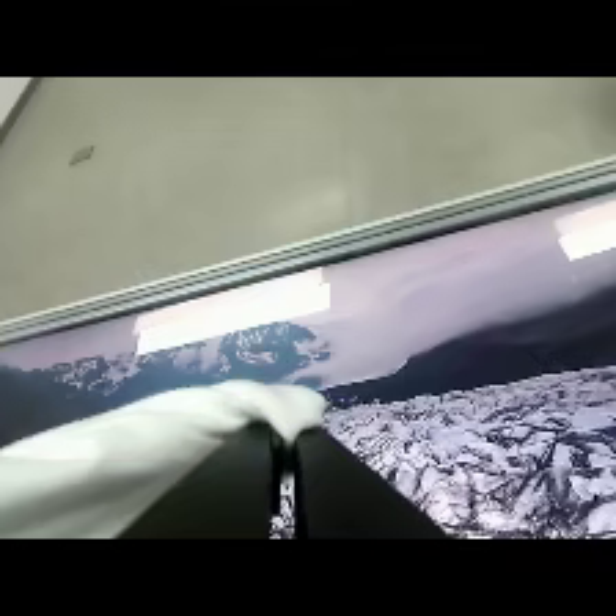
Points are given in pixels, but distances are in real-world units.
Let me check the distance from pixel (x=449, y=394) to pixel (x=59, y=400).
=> 25 inches
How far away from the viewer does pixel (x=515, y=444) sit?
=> 30 inches
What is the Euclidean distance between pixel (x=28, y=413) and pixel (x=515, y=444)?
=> 30 inches
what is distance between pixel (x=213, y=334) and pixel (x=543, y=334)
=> 20 inches
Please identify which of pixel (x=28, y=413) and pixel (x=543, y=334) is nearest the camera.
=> pixel (x=543, y=334)
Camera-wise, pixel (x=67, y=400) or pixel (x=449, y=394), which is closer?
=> pixel (x=449, y=394)
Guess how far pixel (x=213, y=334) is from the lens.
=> 41 inches
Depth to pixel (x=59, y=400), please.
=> 41 inches
